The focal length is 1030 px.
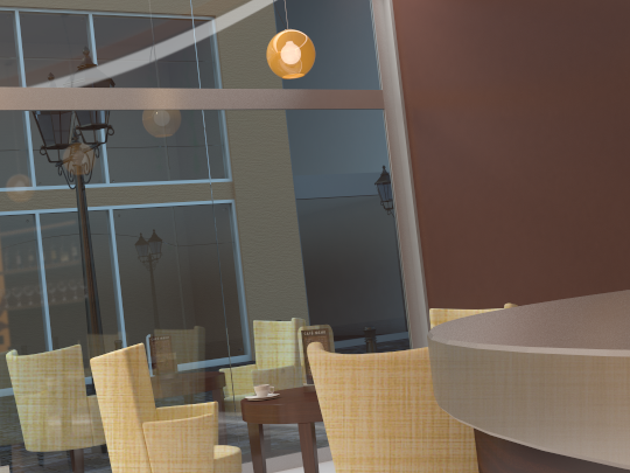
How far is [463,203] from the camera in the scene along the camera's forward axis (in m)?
7.39

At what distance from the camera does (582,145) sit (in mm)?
6439

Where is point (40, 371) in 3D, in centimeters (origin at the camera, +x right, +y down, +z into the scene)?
(-167, 82, 620)

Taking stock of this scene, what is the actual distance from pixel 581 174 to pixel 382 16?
2.26 metres

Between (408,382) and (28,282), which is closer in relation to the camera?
(408,382)

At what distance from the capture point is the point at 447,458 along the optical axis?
9.70 ft

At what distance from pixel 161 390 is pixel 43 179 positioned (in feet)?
5.07

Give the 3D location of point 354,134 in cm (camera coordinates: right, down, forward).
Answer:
(29, -75, 769)

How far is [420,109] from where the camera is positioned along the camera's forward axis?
7717 millimetres

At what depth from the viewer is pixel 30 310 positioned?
244 inches

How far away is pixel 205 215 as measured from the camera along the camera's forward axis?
273 inches

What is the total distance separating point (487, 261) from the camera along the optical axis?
723 centimetres

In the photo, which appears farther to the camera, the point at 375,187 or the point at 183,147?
the point at 375,187

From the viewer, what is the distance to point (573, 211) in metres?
6.54

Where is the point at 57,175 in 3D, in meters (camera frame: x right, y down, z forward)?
(-1.61, -0.38, 6.39)

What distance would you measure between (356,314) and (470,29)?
2150 millimetres

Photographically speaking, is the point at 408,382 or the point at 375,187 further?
the point at 375,187

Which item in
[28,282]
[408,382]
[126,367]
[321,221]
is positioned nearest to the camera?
[408,382]

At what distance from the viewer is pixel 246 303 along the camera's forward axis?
277 inches

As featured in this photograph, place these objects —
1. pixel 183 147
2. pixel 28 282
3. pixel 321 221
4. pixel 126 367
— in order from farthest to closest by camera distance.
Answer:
pixel 321 221 > pixel 183 147 > pixel 28 282 > pixel 126 367

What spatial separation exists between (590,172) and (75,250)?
10.5 ft

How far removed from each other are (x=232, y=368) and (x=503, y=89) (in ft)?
8.50

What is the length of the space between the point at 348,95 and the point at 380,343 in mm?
1845
